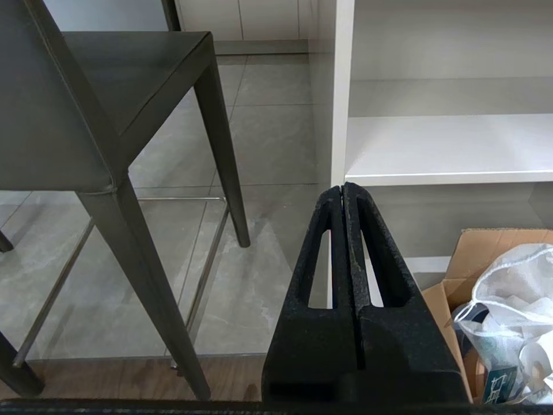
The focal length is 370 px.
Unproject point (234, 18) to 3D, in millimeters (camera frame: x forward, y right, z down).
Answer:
(2099, -229, -1054)

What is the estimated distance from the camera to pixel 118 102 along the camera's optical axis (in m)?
0.47

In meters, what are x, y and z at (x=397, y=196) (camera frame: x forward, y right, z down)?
(1.007, 0.338, -0.031)

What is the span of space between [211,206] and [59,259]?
443mm

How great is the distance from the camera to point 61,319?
94.4 centimetres

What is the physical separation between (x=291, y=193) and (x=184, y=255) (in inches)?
15.61

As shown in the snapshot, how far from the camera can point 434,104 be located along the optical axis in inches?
26.07

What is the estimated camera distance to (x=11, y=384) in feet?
2.45

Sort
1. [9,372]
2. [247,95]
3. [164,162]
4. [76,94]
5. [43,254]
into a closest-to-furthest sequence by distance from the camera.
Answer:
[76,94] → [9,372] → [43,254] → [164,162] → [247,95]

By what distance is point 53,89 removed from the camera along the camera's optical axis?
34.1cm

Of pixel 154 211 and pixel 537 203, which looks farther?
pixel 154 211

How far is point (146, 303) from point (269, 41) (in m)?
1.95

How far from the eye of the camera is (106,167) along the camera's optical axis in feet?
1.31

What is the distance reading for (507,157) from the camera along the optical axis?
0.52 meters

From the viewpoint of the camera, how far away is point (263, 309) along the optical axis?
91.1 centimetres

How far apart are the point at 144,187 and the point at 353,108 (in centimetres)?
90.5

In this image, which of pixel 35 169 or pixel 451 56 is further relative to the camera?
pixel 451 56
